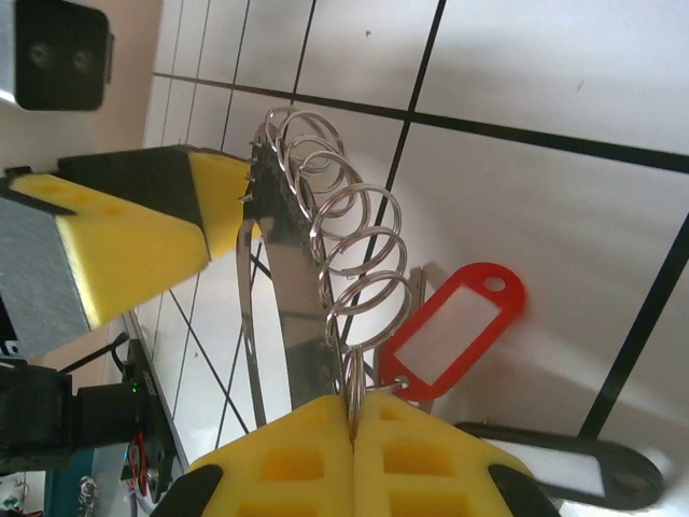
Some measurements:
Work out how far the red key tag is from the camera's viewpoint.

~12.6 centimeters

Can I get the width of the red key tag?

~2.3 centimeters

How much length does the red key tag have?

~4.4 centimeters

